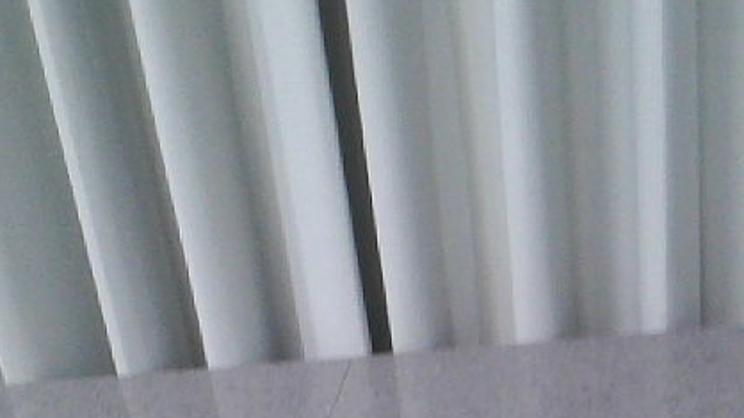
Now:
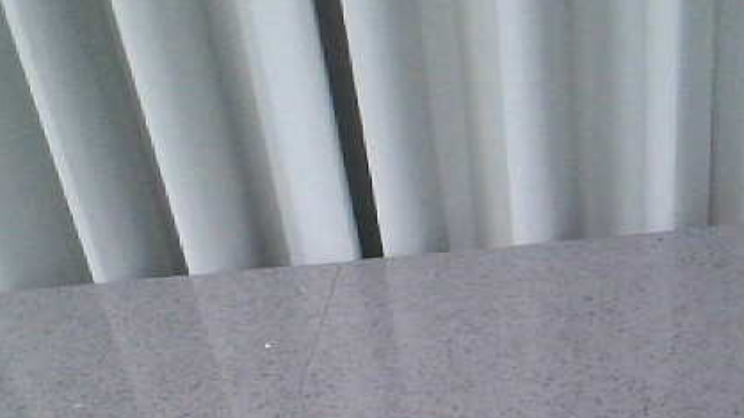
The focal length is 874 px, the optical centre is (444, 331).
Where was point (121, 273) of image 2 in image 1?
[144, 364]
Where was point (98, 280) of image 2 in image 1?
[121, 371]
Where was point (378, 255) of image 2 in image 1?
[387, 347]
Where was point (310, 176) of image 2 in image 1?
[326, 275]
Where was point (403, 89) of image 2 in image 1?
[414, 197]
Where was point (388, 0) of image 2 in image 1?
[403, 118]
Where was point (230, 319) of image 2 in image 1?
[246, 404]
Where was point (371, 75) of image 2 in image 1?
[385, 184]
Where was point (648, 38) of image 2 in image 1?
[638, 153]
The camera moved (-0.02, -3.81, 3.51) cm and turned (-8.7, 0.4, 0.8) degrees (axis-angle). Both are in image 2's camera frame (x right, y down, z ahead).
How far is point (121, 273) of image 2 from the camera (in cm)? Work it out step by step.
Match in image 1: (144, 364)
Lens distortion: small
Corrected for the turn = (144, 364) rotated by (8.7, -0.4, -0.8) degrees = (135, 235)
Shift in y = 235 - 273 = -38 px
Pixels from centre = 235 - 331 = -96 px
Depth = (focal length · move down - pixels from centre · move ahead) / shift = (874 · (-3.81) - (-96) · 3.51) / (-38) = (-3329.94 - (-336.96)) / (-38) = -2992.98 / (-38) = 78.8 cm
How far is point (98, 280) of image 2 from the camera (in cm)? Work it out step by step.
Match in image 1: (121, 371)
Lens distortion: small
Corrected for the turn = (121, 371) rotated by (8.7, -0.4, -0.8) degrees = (112, 242)
Shift in y = 242 - 280 = -38 px
Pixels from centre = 242 - 331 = -89 px
Depth = (focal length · move down - pixels from centre · move ahead) / shift = (874 · (-3.81) - (-89) · 3.51) / (-38) = (-3329.94 - (-312.39)) / (-38) = -3017.55 / (-38) = 79.4 cm
